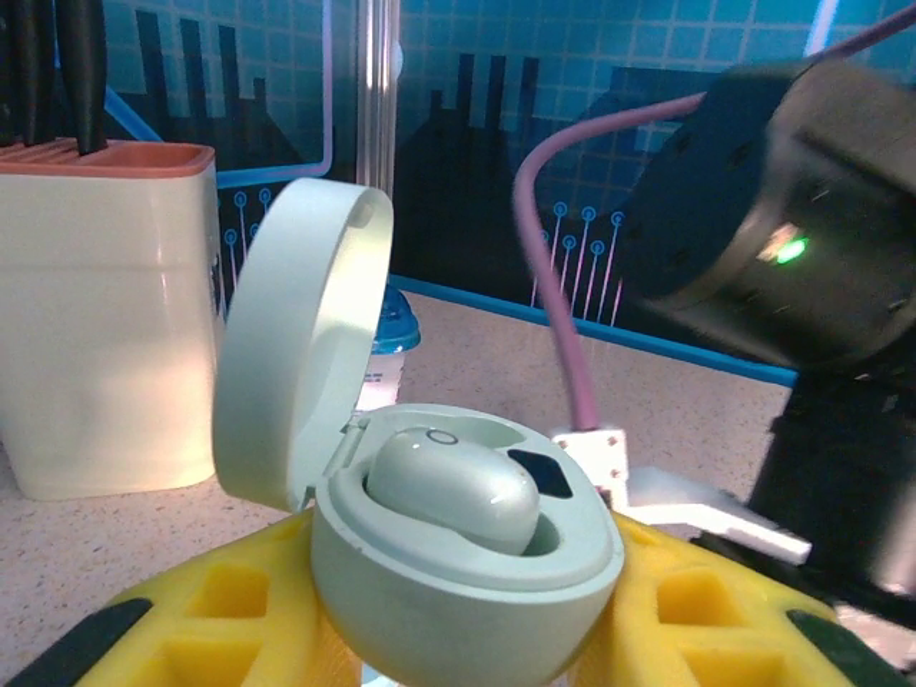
If the picture were mirrored top-to-bottom, would the white earbud @ (434, 478) then sit nearer the top edge than the lid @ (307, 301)?
yes
Suppose the planner flips the frame vertically. Which side, right or left, holds the lid?
left
